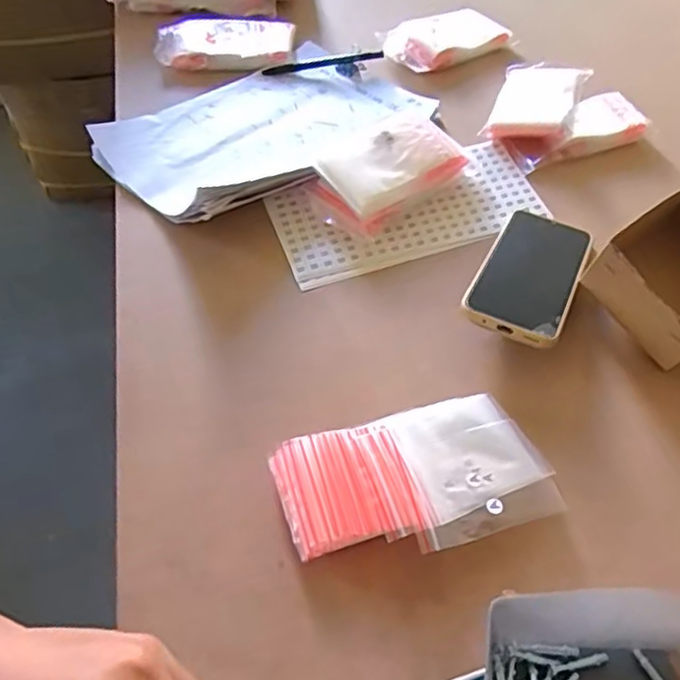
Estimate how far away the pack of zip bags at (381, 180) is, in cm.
60.4
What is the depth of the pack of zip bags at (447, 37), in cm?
76.7
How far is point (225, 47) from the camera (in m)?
0.727
